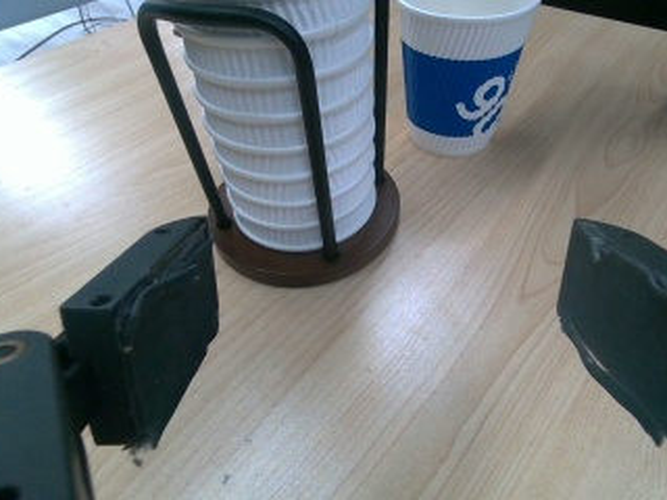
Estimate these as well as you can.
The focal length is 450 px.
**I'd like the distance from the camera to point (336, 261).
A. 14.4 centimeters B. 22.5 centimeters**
B.

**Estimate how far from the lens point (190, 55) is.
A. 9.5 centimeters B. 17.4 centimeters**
B.

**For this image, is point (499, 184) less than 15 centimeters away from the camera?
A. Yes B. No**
B.

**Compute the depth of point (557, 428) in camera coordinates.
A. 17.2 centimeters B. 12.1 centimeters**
A.

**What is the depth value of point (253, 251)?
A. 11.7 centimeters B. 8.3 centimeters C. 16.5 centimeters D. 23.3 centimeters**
D.

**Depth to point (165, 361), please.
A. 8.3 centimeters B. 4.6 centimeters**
A.

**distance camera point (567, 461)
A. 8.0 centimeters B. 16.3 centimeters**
B.

